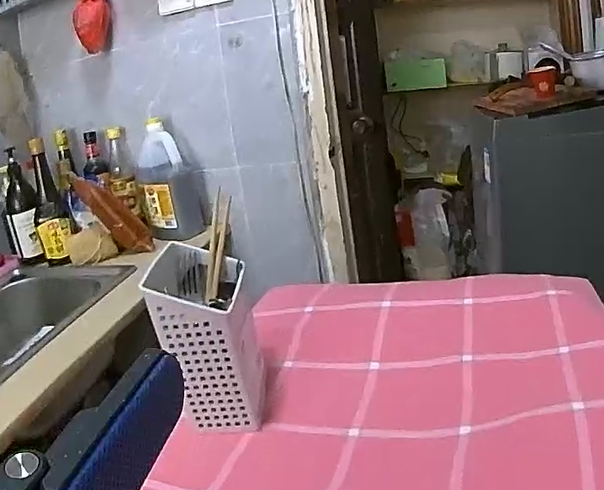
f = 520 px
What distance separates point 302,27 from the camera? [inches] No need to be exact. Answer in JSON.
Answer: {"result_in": 36}
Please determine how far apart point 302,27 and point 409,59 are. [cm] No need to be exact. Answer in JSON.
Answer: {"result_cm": 115}
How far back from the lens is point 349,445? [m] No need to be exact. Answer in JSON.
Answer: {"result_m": 0.44}
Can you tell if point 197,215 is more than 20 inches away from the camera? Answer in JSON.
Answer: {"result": true}
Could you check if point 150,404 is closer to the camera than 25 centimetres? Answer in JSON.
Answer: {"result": true}
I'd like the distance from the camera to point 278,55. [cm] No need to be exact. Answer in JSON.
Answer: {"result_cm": 95}
